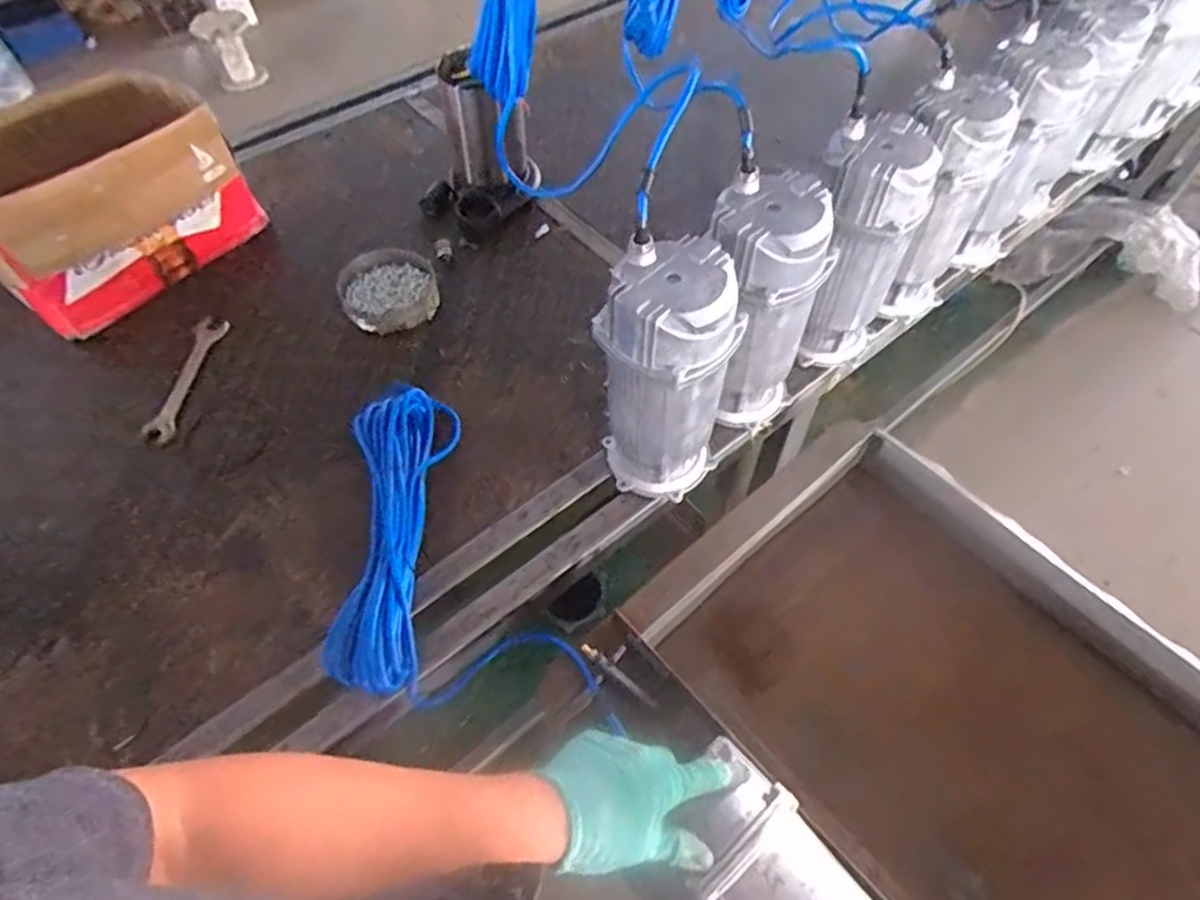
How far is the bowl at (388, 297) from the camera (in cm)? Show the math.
Endpoints: (336, 293), (440, 293)
Real size ~ 15.7 cm
Size in the image = 440 - 336 = 104 px
Focal length ~ 680 px
Depth = focal length * real size / size in the image = 680 * 15.7 / 104 = 102.7 cm
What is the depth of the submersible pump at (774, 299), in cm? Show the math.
Endpoints: (756, 169), (756, 424)
Real size ~ 29.8 cm
Size in the image = 424 - 169 = 255 px
Depth = focal length * real size / size in the image = 680 * 29.8 / 255 = 79.5 cm
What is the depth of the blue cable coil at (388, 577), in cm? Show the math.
Endpoints: (412, 385), (357, 689)
Real size ~ 36.1 cm
Size in the image = sqrt((412 - 357)**2 + (689 - 385)**2) = 309 px
Depth = focal length * real size / size in the image = 680 * 36.1 / 309 = 79.4 cm
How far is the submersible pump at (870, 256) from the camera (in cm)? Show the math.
Endpoints: (900, 113), (844, 361)
Real size ~ 32.0 cm
Size in the image = sqrt((900 - 844)**2 + (361 - 113)**2) = 254 px
Depth = focal length * real size / size in the image = 680 * 32.0 / 254 = 85.7 cm
